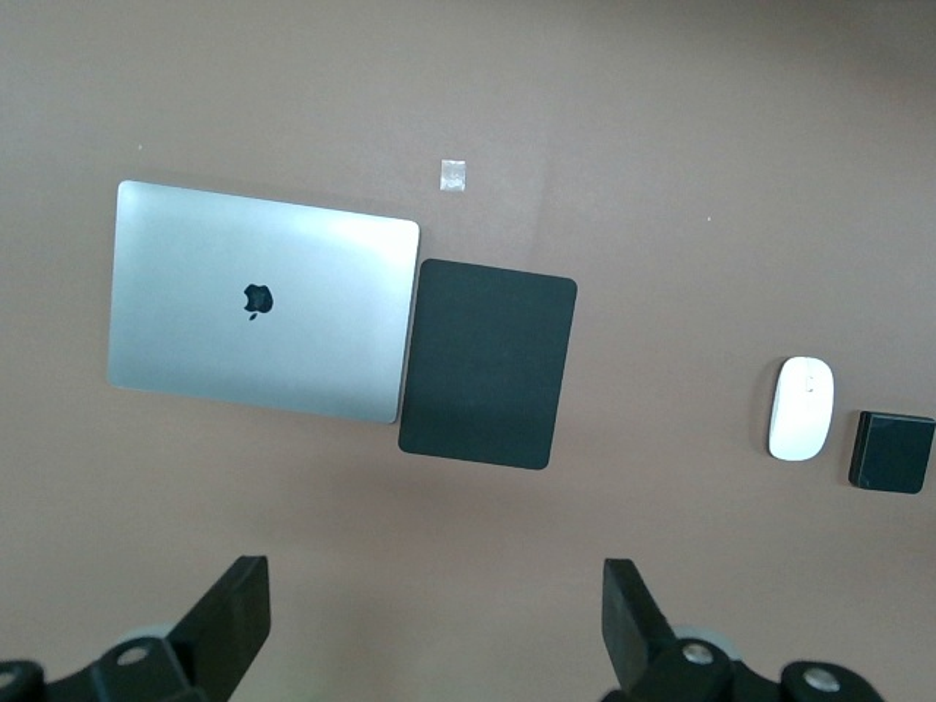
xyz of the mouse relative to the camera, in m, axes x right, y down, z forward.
[0.342, 0.053, 0.584]
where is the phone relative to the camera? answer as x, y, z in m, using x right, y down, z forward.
[0.451, 0.101, 0.603]
